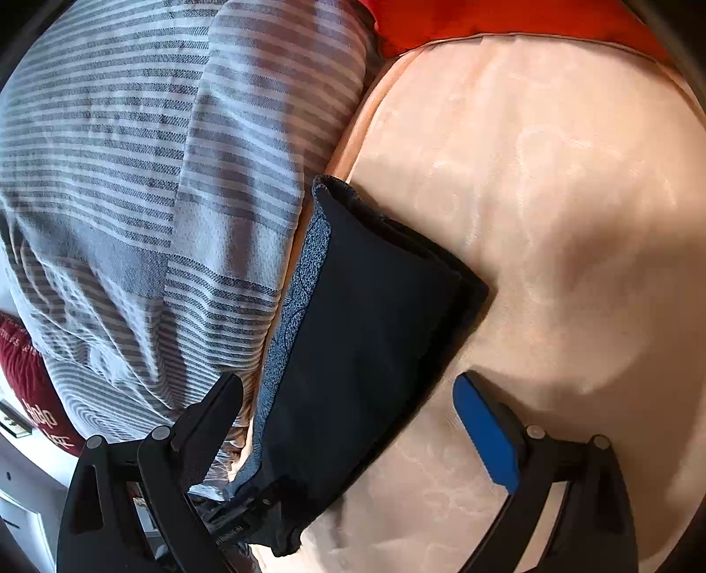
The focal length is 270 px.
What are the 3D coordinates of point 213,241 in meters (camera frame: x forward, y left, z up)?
(0.208, 0.118, 0.053)

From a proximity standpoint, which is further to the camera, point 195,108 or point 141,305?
point 141,305

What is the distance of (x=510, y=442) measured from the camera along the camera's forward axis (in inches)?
2.67

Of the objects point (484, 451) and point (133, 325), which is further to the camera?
point (133, 325)

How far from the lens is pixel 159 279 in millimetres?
214

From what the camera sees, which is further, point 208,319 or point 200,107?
point 208,319

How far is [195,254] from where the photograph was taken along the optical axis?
210mm

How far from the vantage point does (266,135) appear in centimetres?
16.7

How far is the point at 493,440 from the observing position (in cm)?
7.7

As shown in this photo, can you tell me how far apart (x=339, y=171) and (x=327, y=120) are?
1.83 inches

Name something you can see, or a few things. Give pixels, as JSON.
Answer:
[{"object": "red cloth", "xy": [485, 17]}, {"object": "folded pants", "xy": [370, 352]}, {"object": "dark red cushion", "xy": [31, 388]}]

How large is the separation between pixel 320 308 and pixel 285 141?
0.416ft

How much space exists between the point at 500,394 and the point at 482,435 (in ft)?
0.083

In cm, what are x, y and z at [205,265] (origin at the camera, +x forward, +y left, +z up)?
(21.7, 13.0, 3.4)

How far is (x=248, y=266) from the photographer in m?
0.230

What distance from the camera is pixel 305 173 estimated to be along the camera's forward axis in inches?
7.72

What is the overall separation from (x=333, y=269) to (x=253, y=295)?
0.112 meters

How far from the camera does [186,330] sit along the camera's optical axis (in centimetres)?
25.1
